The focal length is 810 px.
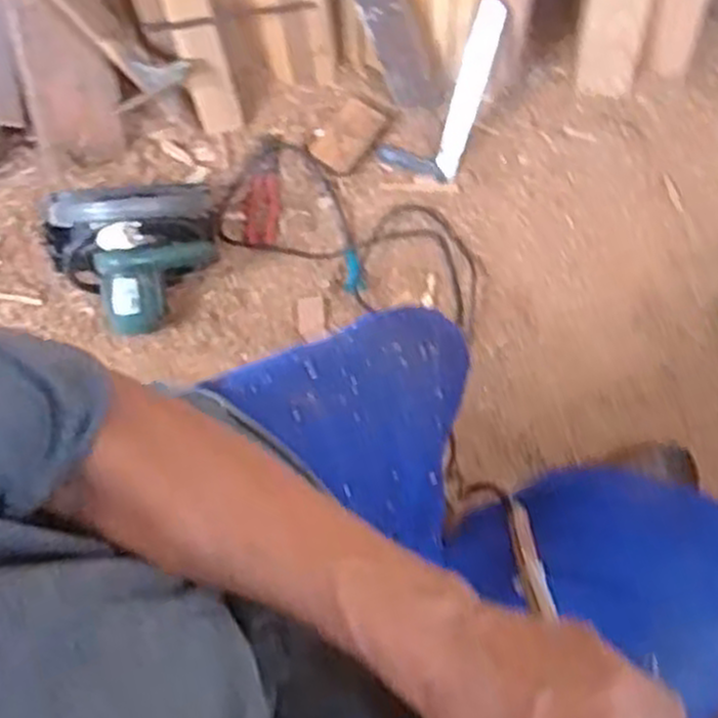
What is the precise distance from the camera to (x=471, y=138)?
127.7 centimetres

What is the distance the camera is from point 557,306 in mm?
1243

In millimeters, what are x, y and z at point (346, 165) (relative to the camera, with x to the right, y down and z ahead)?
(-15, -319, 1318)

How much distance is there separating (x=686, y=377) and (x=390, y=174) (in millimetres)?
567

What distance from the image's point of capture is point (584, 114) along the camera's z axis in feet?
4.046

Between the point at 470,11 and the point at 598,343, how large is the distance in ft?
1.777

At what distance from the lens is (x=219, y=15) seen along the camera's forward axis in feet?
3.903

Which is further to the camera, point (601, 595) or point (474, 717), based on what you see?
point (601, 595)

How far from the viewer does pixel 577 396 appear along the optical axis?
120.9cm

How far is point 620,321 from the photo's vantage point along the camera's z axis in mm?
1214

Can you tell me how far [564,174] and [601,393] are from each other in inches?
13.93

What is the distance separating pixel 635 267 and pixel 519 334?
8.28 inches

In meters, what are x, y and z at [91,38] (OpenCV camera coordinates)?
(-0.395, -0.488, 1.254)

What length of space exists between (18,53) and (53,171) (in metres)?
0.181

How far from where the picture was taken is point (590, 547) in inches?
21.10

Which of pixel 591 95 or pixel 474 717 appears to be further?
pixel 591 95

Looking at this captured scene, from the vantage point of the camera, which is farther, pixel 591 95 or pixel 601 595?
pixel 591 95

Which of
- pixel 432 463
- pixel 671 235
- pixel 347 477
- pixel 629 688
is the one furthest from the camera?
pixel 671 235

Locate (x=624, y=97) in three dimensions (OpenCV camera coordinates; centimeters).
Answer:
(42.6, -41.9, 121.4)

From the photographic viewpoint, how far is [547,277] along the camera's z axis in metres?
1.250

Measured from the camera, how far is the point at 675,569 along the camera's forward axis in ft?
1.673

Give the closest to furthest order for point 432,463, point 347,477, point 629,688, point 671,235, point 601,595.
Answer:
1. point 629,688
2. point 601,595
3. point 347,477
4. point 432,463
5. point 671,235

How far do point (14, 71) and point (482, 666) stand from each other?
4.019ft
